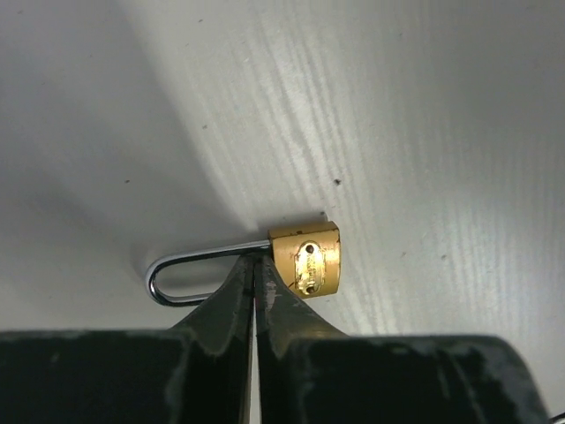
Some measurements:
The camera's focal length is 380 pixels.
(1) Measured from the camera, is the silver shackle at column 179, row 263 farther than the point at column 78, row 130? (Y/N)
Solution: Y
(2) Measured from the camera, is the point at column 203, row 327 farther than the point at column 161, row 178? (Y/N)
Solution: N
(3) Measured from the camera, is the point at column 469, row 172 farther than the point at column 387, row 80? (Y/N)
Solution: Y
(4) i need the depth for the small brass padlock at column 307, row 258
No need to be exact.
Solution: 14 centimeters
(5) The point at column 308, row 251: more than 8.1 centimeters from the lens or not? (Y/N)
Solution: Y
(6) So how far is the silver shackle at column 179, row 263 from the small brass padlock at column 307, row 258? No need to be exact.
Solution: 5 centimeters
